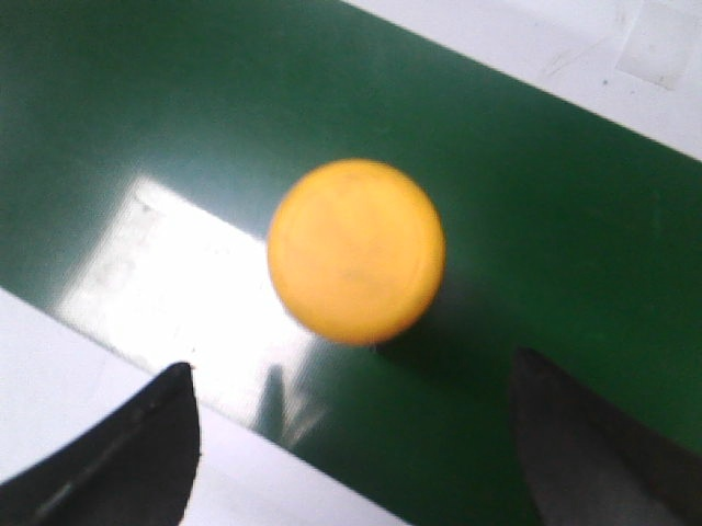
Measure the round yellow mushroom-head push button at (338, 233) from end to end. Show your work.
Actual size: about 3.5 cm
Endpoints: (293, 188), (420, 315)
Apparent size = sqrt((420 - 293)^2 + (315 - 188)^2) = 180 px
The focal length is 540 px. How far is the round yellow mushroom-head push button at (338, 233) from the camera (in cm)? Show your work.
Depth = focal length * actual size / apparent size = 540 * 3.5 / 180 = 10.5 cm
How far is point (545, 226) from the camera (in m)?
0.18
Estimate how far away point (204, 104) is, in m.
0.20
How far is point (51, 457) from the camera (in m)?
0.08
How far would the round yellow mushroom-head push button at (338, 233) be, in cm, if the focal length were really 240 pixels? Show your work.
Depth = focal length * actual size / apparent size = 240 * 3.5 / 180 = 4.7 cm
